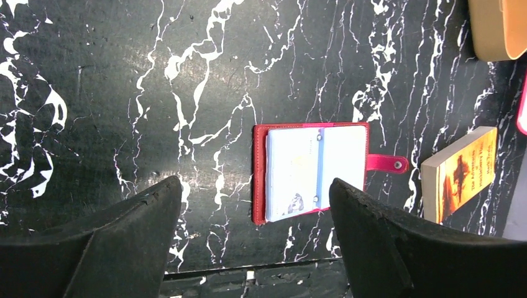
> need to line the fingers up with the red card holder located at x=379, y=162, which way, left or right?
right
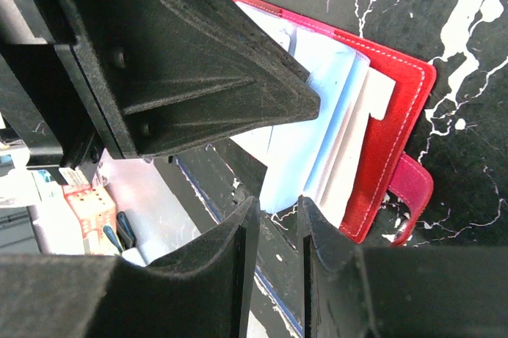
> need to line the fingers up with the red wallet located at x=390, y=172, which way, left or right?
right
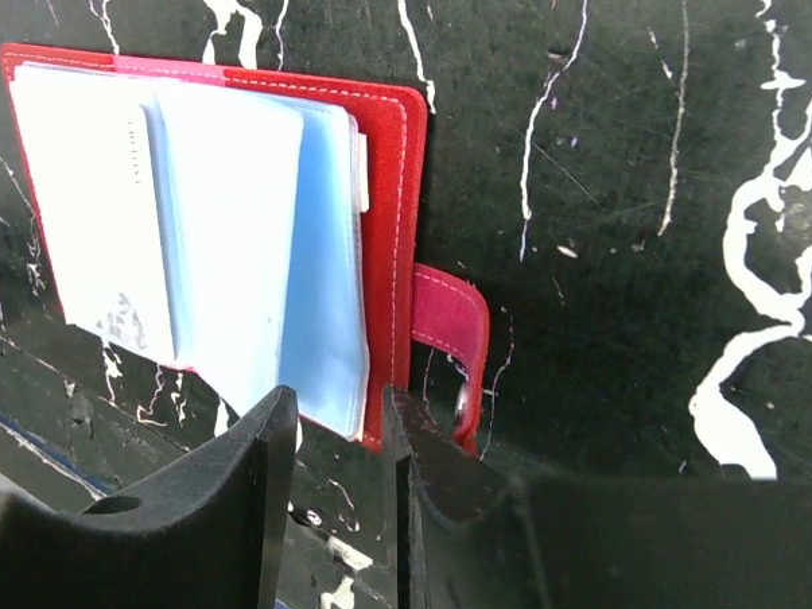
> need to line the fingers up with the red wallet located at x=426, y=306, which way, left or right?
right
